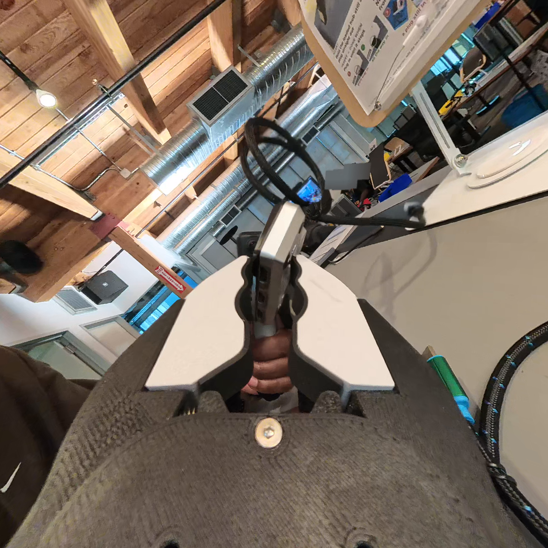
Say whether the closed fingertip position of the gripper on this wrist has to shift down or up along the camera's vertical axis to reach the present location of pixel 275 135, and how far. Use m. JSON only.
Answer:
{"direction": "up", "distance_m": 2.486}

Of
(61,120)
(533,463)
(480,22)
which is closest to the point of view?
(533,463)

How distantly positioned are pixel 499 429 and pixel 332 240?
27.17 inches

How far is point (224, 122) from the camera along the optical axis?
2557 millimetres

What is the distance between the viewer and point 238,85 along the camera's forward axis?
2.48m

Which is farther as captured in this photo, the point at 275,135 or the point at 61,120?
the point at 275,135

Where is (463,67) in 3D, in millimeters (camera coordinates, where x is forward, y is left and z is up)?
(3391, -2801, 3041)

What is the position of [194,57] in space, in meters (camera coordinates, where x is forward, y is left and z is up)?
(2.738, 0.950, 2.582)

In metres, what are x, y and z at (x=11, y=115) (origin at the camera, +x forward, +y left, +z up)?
(1.830, 2.091, 1.262)

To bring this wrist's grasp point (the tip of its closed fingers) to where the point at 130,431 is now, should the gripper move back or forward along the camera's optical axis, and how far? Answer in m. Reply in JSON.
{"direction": "back", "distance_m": 0.091}

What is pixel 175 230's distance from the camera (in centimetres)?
475.0

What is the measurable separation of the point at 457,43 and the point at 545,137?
657.3 cm

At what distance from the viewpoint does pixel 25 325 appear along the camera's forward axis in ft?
8.15

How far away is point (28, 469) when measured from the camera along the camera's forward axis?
262 millimetres

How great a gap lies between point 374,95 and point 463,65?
4927mm

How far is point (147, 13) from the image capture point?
2.05 metres

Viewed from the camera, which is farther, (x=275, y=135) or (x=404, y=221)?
(x=275, y=135)

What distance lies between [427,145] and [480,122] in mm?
2114

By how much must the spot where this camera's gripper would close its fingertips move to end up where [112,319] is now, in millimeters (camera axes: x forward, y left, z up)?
(3816, 2779, -788)

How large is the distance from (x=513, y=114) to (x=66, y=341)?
20.023 feet

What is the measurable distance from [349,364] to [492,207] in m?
0.27

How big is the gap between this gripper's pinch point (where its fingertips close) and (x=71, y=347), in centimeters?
381.4

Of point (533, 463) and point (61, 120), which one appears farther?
point (61, 120)

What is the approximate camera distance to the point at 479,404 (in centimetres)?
12.0

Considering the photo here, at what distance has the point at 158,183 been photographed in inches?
99.37

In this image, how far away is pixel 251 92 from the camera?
253.7 centimetres

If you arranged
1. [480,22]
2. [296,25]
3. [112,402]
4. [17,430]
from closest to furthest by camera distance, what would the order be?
1. [112,402]
2. [17,430]
3. [296,25]
4. [480,22]
